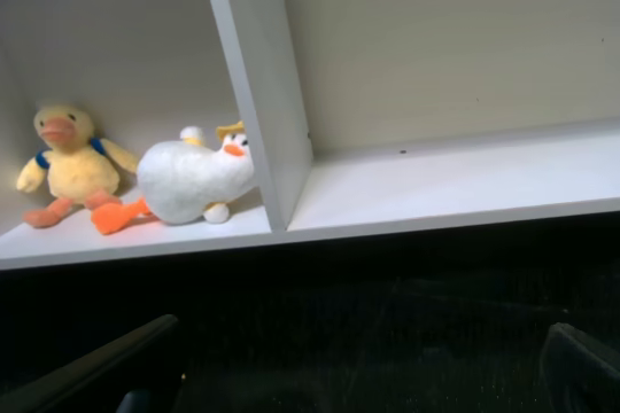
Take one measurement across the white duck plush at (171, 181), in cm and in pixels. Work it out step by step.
Physical size ≈ 7.5 cm
Edge pixels: (167, 141), (175, 222)
Size in the image = √((175 − 167)² + (222 − 141)²) = 81 px
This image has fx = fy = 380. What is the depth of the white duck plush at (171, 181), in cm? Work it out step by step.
Depth = focal length × physical size ÷ size in the image = 380 × 7.5 ÷ 81 = 35.2 cm
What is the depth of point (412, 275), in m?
0.38
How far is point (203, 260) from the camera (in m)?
0.46
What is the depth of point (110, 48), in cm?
39.8
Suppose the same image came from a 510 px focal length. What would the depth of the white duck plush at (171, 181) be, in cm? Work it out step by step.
Depth = focal length × physical size ÷ size in the image = 510 × 7.5 ÷ 81 = 47.2 cm
